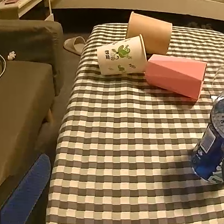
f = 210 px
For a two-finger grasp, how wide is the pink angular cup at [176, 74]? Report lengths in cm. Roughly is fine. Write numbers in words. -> six centimetres
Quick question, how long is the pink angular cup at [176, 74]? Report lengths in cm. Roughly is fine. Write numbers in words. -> ten centimetres
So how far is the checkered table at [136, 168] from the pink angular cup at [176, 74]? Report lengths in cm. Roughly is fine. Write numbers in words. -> sixteen centimetres
